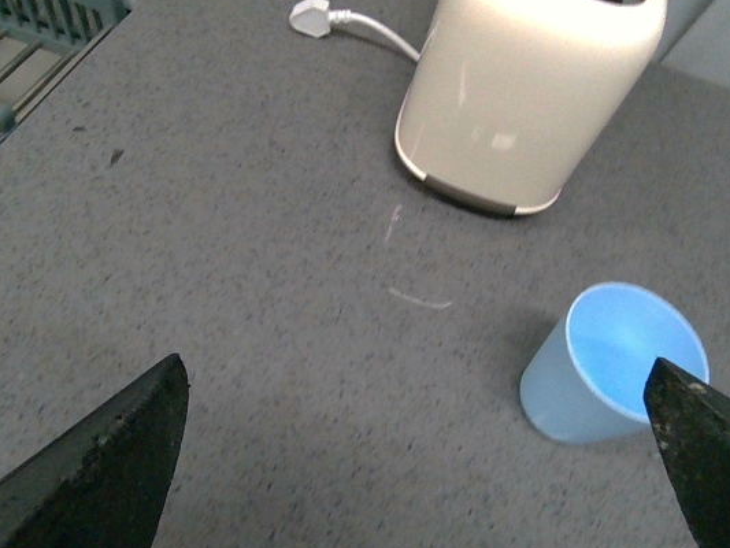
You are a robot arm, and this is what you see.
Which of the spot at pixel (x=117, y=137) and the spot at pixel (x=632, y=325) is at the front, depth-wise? The spot at pixel (x=632, y=325), I think.
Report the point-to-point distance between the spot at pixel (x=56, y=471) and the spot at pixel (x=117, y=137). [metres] Roughly 0.378 m.
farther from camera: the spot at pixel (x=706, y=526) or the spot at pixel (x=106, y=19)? The spot at pixel (x=106, y=19) is the more distant one.
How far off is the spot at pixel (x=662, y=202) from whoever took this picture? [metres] Looks like 0.465 m.
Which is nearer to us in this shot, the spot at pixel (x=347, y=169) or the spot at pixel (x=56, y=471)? That's the spot at pixel (x=56, y=471).
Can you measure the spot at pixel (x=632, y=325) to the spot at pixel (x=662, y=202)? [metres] The distance is about 0.201 m.
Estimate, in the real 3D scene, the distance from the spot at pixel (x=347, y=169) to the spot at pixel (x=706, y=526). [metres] I'd say 0.359 m.
